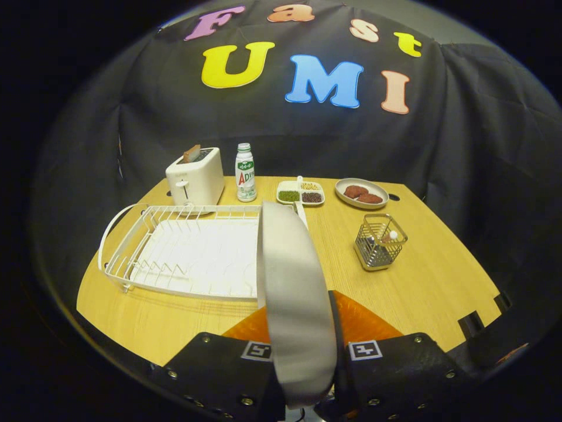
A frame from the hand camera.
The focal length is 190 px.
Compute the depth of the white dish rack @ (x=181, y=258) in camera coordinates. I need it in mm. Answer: 350
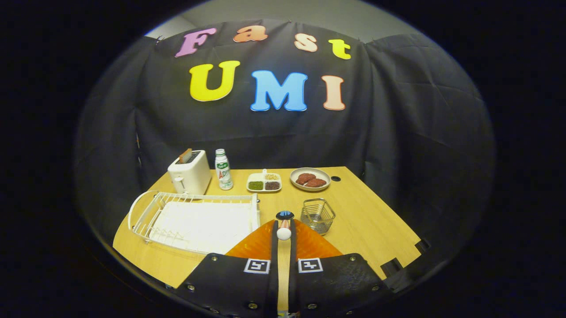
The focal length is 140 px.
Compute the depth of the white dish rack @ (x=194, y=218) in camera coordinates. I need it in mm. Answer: 372
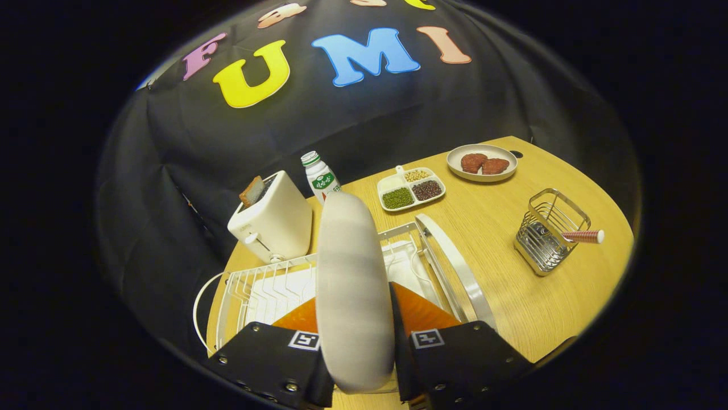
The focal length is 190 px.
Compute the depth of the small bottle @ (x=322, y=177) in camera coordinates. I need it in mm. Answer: 345
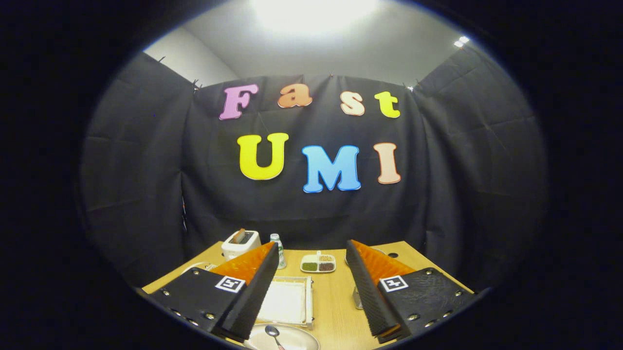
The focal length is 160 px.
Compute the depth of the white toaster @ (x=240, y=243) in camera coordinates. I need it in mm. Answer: 532
